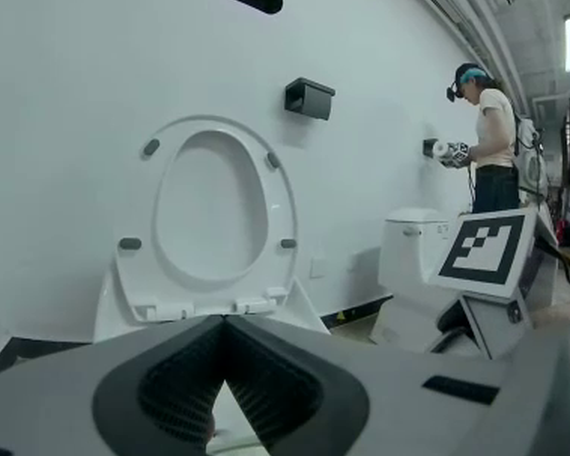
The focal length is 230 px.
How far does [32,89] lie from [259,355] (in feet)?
2.917

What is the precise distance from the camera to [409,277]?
93.0 centimetres

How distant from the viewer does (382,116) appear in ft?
3.743

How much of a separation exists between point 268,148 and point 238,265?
26.1cm

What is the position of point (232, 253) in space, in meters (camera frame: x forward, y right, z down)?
(0.448, -0.104, 0.053)

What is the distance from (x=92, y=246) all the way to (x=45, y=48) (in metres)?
0.672

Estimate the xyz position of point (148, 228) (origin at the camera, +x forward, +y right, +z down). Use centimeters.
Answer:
(34.4, -23.3, 0.4)

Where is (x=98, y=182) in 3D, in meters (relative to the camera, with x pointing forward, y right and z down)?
(0.511, -0.539, -0.125)

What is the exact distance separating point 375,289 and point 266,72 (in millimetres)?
1234

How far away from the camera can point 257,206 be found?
473mm

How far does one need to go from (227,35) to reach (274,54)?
0.655 ft

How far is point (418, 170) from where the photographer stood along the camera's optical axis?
1402 mm

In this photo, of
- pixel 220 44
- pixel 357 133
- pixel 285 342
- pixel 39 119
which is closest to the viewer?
pixel 285 342

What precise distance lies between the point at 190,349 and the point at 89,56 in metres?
0.859

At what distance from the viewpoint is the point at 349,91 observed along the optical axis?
3.244ft

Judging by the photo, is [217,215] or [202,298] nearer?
[202,298]

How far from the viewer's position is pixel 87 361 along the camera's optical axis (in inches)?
2.09

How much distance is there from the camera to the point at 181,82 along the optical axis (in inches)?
23.24

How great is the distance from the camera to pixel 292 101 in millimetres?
787

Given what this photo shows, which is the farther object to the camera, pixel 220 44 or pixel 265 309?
pixel 220 44

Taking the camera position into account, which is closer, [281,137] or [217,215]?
[217,215]

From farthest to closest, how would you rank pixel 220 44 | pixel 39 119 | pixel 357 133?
1. pixel 357 133
2. pixel 220 44
3. pixel 39 119

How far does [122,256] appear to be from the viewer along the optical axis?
316 mm
